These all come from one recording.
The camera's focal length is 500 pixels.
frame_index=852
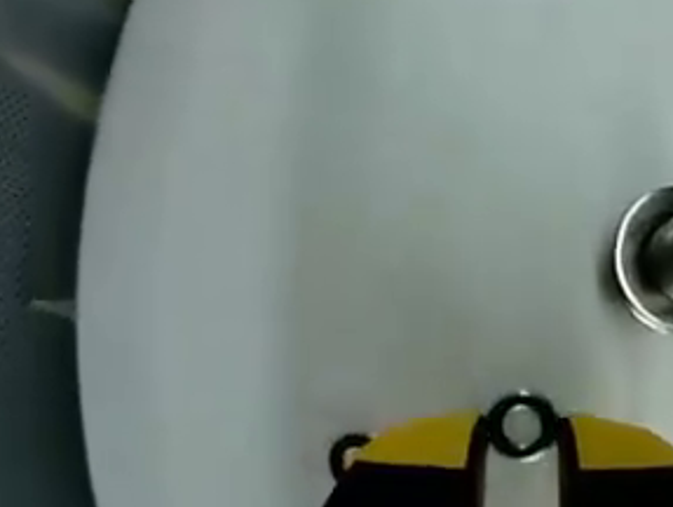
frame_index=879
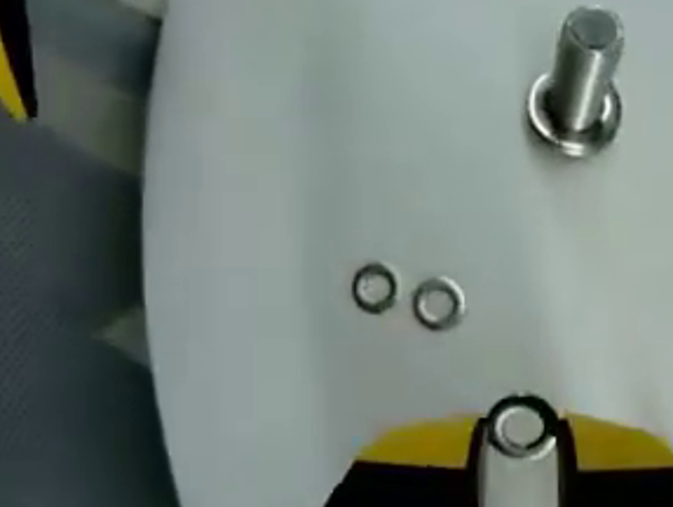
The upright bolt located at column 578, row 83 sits 14 centimetres from the camera.
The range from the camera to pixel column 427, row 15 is 21 centimetres.
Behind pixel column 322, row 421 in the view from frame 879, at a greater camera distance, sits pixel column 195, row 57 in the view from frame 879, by 6 centimetres.
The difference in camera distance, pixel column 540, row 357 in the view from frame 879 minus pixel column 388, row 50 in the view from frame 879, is -5 centimetres.
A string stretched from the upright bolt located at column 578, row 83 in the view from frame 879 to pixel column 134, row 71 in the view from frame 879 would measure 24 centimetres.
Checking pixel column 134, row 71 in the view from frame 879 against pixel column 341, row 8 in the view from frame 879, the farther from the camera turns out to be pixel column 134, row 71 in the view from frame 879.
